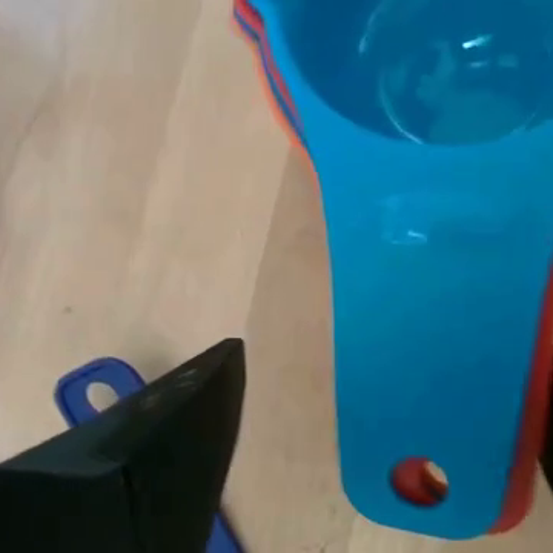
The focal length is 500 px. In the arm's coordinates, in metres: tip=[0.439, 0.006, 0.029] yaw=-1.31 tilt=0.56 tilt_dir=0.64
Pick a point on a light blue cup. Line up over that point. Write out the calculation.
Light blue cup: at (460, 212)
Going straight down, the gripper lands at: (378, 368)
Gap right in the image ~ 0.018 m
Gap up in the image ~ 0.024 m
Image right, in the arm's axes = (cos(yaw), sin(yaw)) = (cos(-1.31), sin(-1.31)) = (0.258, -0.966)
Image up, in the arm's axes = (-sin(yaw), cos(yaw)) = (0.966, 0.258)
Move = gap right * image right + gap up * image up = 0.018 * (0.258, -0.966) + 0.024 * (0.966, 0.258) = (0.028, -0.011) m
Goal = tip + move = (0.439, 0.006) + (0.028, -0.011) = (0.467, -0.005) m
Distance to move = sqrt(0.028**2 + (-0.011)**2) = 0.030 m
Lined up before the move (within 0.02 m)? 0.030 >= 0.02, so no
